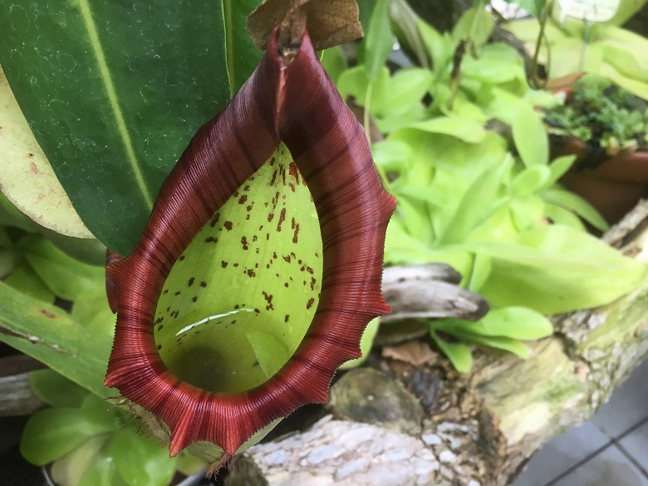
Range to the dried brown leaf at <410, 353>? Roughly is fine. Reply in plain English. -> 37cm.
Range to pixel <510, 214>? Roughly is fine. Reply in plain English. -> 45cm.
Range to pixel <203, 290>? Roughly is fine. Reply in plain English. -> 23cm.
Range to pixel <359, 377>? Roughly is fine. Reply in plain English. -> 35cm.
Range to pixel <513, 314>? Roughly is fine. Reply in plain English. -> 37cm.
